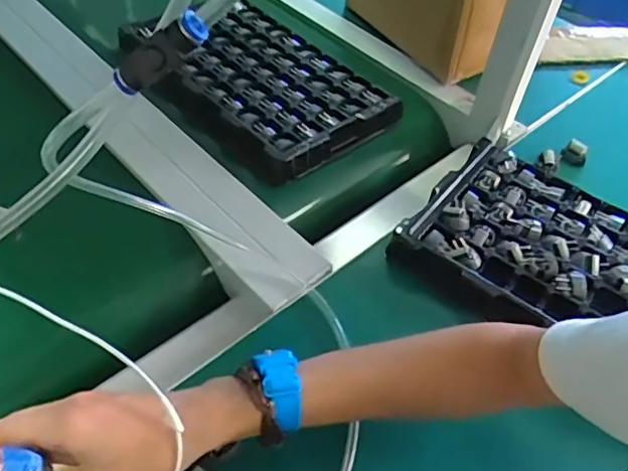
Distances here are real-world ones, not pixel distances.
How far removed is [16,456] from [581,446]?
15.91 inches

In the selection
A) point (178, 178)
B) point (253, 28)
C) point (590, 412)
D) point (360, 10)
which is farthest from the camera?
point (360, 10)

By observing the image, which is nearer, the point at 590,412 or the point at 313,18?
the point at 590,412

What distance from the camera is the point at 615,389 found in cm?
32.9

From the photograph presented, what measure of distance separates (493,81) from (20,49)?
2.102 feet

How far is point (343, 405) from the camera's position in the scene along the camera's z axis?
40.7 centimetres

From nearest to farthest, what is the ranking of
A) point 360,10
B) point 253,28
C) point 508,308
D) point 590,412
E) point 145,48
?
point 145,48 → point 590,412 → point 508,308 → point 253,28 → point 360,10

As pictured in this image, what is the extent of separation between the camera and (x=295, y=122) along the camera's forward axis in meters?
0.69

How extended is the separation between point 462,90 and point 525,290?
0.33 m

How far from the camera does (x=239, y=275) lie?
1.846 ft

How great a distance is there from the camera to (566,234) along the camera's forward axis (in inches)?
23.00

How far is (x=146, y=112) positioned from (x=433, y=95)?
37.1 centimetres

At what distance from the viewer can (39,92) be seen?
0.74 m

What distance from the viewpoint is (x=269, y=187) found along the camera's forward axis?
2.151 ft

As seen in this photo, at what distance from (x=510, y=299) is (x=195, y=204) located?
1.087ft

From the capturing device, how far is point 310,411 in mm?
409

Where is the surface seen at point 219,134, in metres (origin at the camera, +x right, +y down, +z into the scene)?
(-0.110, -0.119, 0.678)

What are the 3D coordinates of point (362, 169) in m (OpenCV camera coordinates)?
(0.069, -0.093, 0.817)

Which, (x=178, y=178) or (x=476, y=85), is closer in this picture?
(x=178, y=178)

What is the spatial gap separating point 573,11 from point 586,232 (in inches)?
76.51

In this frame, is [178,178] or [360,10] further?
[360,10]

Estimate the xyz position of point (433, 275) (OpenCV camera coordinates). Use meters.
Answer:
(0.114, 0.038, 0.555)

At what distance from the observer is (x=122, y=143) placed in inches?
26.20
